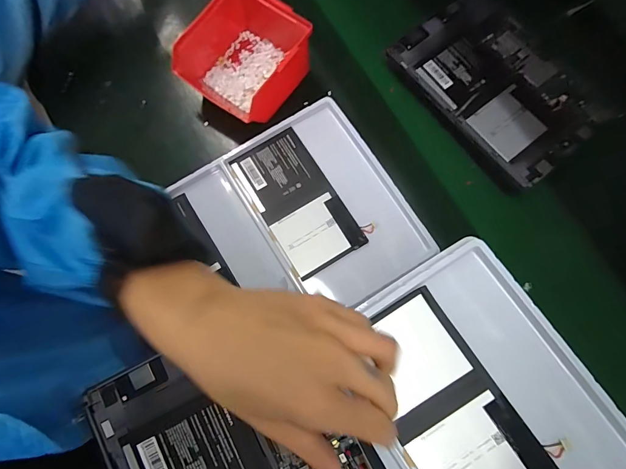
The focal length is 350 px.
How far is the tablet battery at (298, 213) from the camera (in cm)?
42.3
